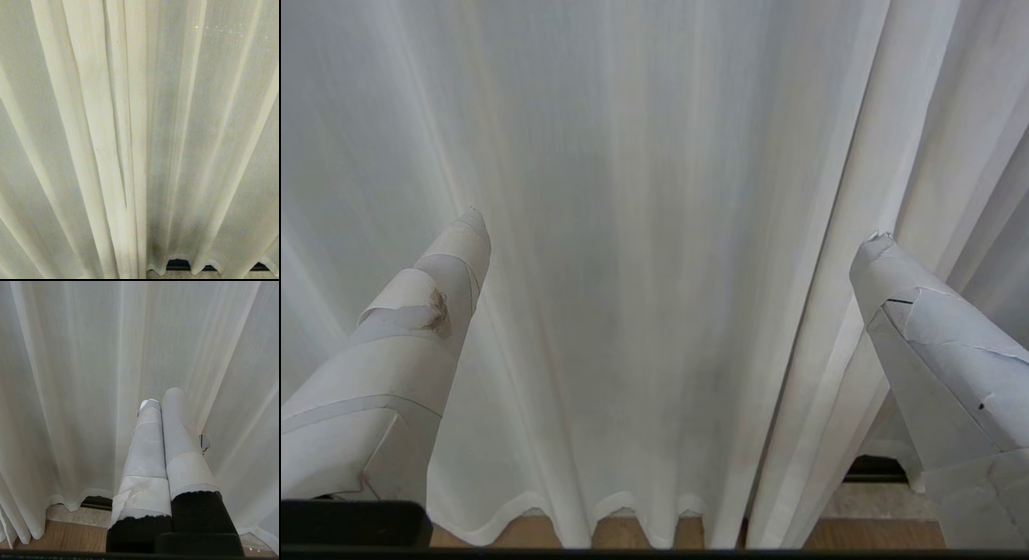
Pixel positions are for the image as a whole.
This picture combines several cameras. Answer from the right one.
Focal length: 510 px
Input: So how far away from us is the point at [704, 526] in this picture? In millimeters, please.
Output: 1016 millimeters
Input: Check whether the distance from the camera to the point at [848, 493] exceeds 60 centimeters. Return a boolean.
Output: true
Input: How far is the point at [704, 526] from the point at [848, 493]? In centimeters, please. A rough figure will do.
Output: 36 centimeters
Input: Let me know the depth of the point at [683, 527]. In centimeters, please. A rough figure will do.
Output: 105 centimeters
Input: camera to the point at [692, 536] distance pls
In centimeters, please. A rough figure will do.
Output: 104 centimeters
